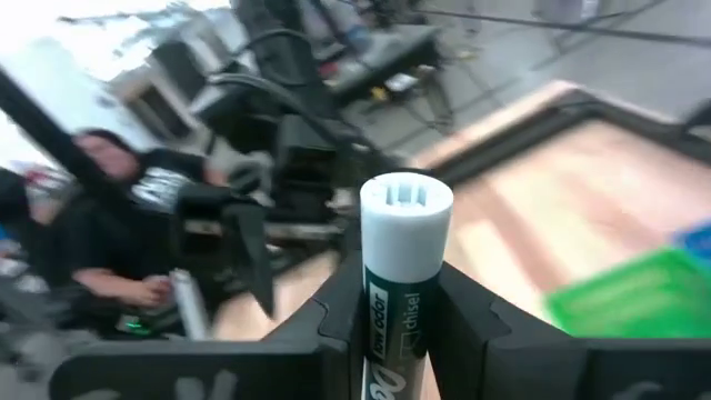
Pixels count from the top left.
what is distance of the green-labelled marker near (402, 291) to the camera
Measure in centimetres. Roughly 7.6 centimetres from the viewpoint.
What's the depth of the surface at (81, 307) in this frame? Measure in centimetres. About 69.5 centimetres.
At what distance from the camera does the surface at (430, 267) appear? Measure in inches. It's 3.0 inches away.
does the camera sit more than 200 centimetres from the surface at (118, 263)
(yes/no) No
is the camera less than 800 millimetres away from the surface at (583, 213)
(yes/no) Yes
